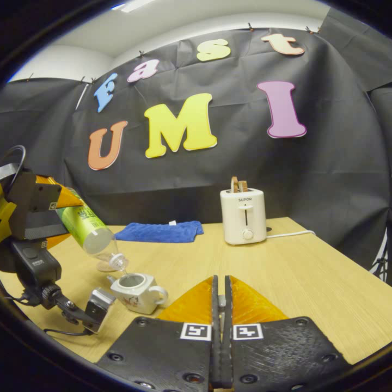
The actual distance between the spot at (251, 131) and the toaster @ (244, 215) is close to 16.0in.
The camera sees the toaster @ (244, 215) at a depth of 17.9in.
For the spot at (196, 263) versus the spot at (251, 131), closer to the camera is the spot at (196, 263).
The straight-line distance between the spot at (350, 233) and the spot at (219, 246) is 22.0in.
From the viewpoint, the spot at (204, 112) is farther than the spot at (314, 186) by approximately 5.2in.
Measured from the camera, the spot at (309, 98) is 19.8in away.
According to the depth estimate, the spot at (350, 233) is 19.0in from the camera.
